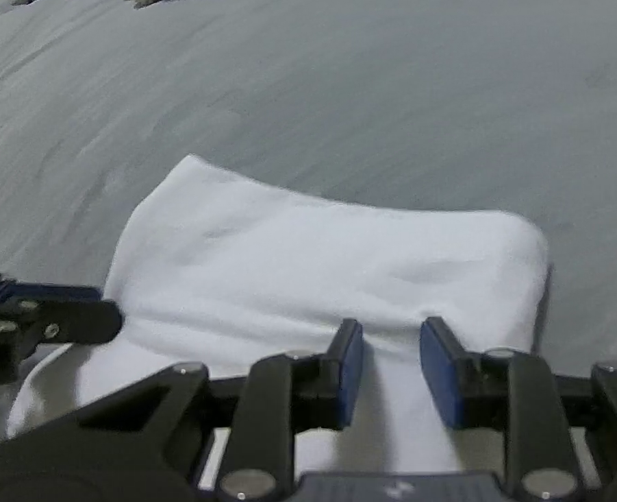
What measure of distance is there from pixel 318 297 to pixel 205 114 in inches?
8.14

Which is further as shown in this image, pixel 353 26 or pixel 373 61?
pixel 353 26

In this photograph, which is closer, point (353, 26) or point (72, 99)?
point (353, 26)

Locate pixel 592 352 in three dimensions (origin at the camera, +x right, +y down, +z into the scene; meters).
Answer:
(0.097, 0.037, 0.156)

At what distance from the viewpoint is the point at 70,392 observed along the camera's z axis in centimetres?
18.3

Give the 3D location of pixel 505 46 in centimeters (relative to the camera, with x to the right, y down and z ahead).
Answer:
(12.6, -13.4, 29.5)

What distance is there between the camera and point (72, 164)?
0.341 meters

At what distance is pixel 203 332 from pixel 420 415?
81 mm

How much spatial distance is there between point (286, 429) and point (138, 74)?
0.412 m

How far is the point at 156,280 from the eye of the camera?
0.211 metres

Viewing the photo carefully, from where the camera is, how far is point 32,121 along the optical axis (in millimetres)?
424

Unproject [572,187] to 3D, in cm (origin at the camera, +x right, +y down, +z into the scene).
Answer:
(11.8, -2.8, 20.6)

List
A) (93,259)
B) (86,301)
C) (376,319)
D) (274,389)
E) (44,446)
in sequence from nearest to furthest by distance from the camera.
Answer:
(44,446), (274,389), (376,319), (86,301), (93,259)

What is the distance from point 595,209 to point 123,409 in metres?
0.198

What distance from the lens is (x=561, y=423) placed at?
0.066 m

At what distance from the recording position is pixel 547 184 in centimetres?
21.2

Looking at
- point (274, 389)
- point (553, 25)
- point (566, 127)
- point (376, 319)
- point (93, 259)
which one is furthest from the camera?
point (553, 25)

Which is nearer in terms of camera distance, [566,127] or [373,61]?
[566,127]

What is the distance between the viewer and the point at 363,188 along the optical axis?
0.242 metres

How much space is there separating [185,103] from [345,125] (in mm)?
136

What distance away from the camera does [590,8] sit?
30.5 cm

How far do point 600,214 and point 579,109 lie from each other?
3.15 inches

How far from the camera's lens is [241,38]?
1.317ft
